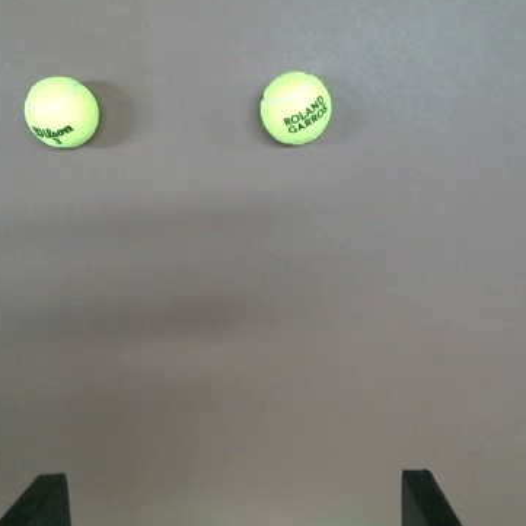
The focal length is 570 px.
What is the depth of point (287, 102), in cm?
51.4
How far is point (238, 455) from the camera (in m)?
0.68
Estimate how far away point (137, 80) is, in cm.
57.5
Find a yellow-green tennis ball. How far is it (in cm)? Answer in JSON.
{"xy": [296, 98], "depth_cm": 51.2}
